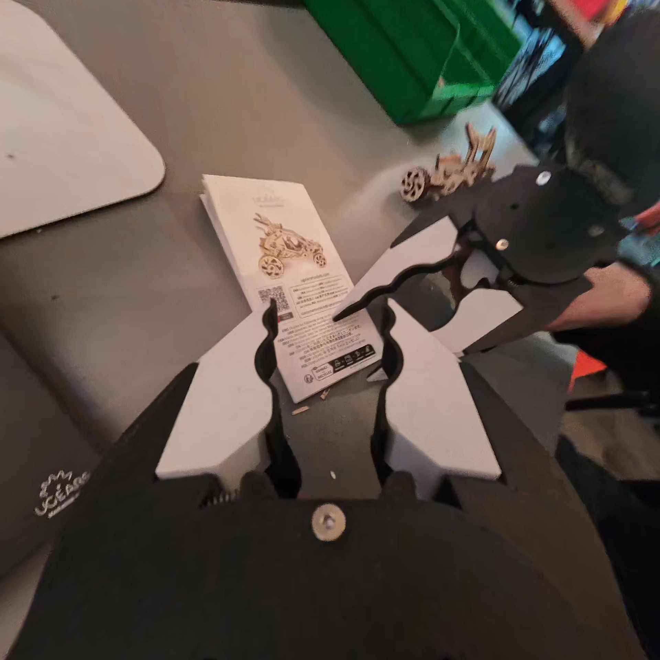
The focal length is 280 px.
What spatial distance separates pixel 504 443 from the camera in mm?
66

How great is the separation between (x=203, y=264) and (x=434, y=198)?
28.3 cm

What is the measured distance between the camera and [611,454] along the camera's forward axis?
1496 millimetres

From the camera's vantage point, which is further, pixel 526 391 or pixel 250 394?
pixel 526 391

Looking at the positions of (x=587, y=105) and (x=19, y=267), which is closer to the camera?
(x=587, y=105)

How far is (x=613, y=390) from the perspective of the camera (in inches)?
70.37

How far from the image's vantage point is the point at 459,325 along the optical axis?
0.167 m

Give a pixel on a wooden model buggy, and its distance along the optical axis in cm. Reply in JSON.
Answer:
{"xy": [446, 175], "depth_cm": 29.4}

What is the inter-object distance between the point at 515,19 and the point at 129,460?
200.4cm

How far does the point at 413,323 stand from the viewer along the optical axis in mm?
111

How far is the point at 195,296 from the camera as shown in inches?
6.97

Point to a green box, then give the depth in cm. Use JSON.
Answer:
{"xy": [410, 53], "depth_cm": 30.4}

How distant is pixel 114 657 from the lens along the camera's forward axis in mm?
36

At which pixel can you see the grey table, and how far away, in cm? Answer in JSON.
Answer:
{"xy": [232, 107], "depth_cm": 24.5}

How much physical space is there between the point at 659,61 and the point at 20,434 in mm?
243

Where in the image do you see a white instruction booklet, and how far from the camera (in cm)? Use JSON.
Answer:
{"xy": [296, 264], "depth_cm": 21.1}

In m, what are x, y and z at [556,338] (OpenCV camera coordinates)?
(0.213, 0.008, 0.260)

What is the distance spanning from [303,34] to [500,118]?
416 millimetres

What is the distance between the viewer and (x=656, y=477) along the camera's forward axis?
1.590 meters

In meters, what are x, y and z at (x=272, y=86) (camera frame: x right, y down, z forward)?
(-0.058, -0.245, 0.278)

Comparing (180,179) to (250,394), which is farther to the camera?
(180,179)
